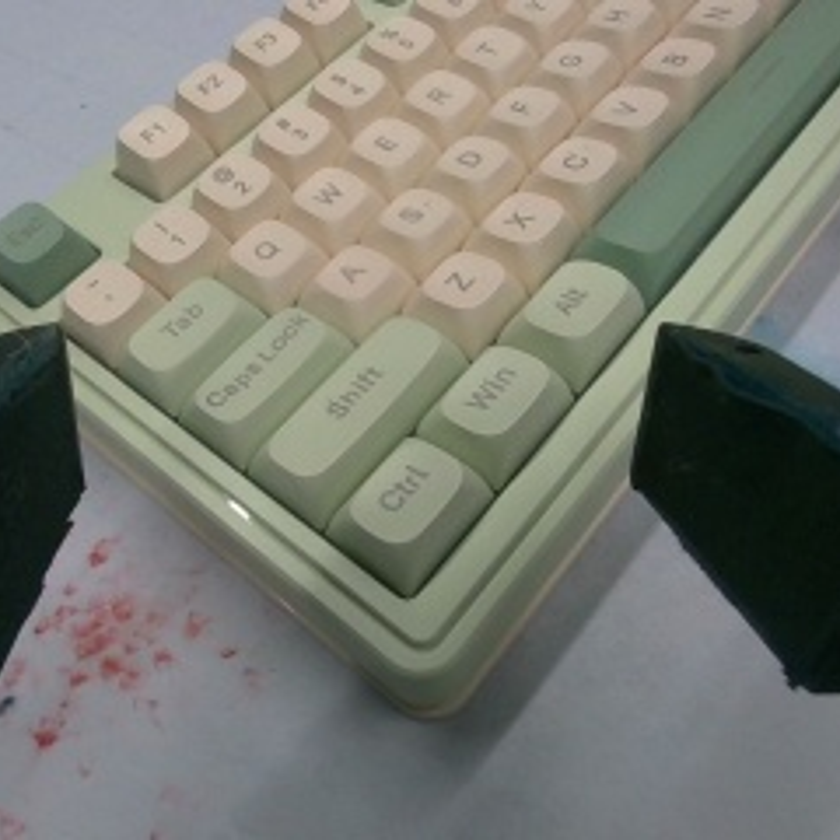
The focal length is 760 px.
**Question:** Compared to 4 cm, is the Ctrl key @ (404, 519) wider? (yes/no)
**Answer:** No.

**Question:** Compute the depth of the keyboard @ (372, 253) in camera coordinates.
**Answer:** 14.8 cm.

